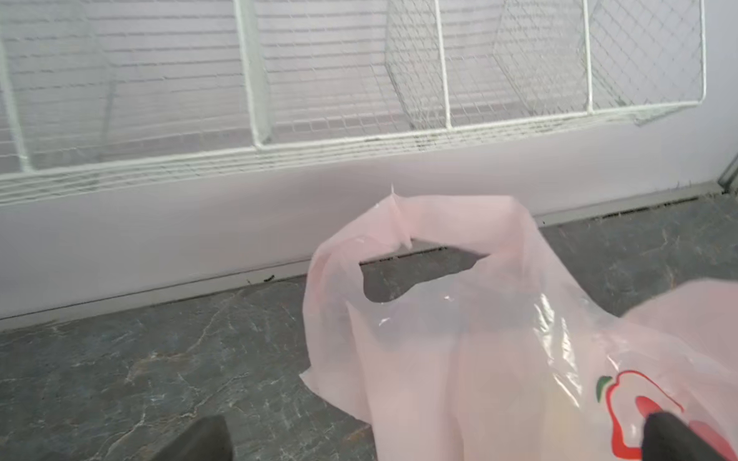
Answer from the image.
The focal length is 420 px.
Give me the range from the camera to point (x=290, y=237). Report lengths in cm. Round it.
55 cm
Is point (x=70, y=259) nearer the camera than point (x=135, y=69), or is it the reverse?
point (x=135, y=69)
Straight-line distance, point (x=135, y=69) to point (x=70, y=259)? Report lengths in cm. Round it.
23 cm
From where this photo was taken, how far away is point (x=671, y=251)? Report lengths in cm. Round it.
58 cm
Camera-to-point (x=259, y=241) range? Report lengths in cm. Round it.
54 cm
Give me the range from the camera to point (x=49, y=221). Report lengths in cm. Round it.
46 cm
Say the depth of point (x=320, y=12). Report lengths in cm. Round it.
37 cm
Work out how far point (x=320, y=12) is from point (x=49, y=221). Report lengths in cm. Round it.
33 cm
